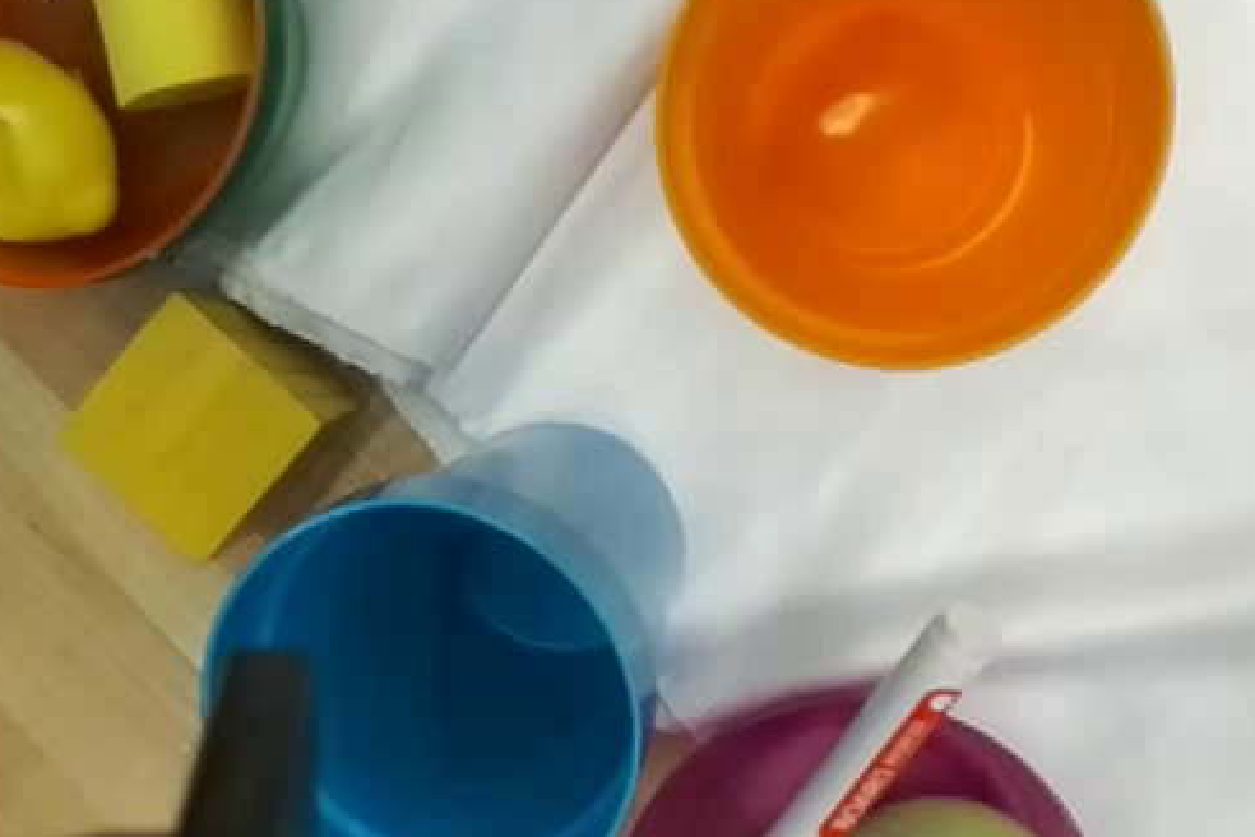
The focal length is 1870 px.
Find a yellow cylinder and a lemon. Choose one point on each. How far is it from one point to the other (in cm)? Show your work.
Yellow cylinder: pixel (172, 16), depth ≈ 43.7 cm
Lemon: pixel (16, 144), depth ≈ 44.9 cm
Offset across the image ≈ 4.8 cm
Depth offset = 44.9 − 43.7 = 1.2 cm
Total distance = √(offset across the image² + depth offset²) = √(4.8² + 1.2²) = 4.9 cm
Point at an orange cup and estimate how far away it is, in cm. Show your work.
Location: (914, 113)
Opposite edges: (656, 113), (1172, 113)
Size in pixels = 1172 − 656 = 516 px
True size ≈ 8.9 cm
Depth = focal length × true size / size in pixels = 1870 × 8.9 / 516 = 32.3 cm
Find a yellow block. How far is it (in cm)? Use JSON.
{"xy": [210, 424], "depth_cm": 46.7}
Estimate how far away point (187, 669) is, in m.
0.535
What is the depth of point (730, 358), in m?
0.486
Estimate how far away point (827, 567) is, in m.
0.490
